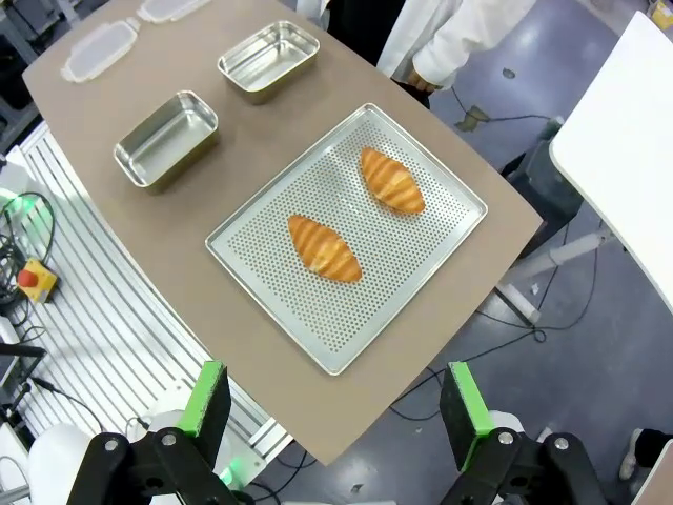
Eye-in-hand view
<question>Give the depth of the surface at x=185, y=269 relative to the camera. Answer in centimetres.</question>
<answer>It's 60.3 cm away.</answer>
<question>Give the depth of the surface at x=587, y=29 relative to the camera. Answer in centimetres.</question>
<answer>It's 206.5 cm away.</answer>
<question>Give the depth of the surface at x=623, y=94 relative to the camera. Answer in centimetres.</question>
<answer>It's 78.7 cm away.</answer>
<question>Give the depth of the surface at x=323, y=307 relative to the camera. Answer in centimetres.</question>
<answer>It's 60.3 cm away.</answer>
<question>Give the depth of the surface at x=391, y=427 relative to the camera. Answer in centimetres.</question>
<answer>It's 139.5 cm away.</answer>
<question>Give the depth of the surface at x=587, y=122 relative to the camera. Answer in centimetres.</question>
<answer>It's 74.9 cm away.</answer>
